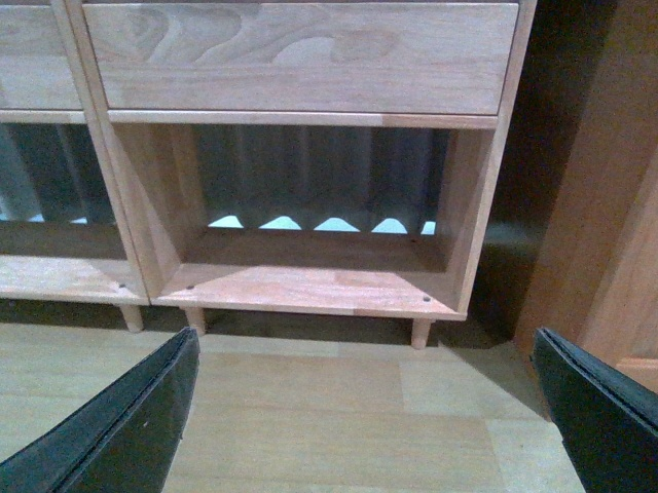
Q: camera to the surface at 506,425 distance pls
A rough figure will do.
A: 68 cm
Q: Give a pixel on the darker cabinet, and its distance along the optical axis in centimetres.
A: 617,205, 53 cm
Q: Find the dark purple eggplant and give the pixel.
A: No dark purple eggplant in view
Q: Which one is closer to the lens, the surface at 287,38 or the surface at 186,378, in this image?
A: The surface at 186,378
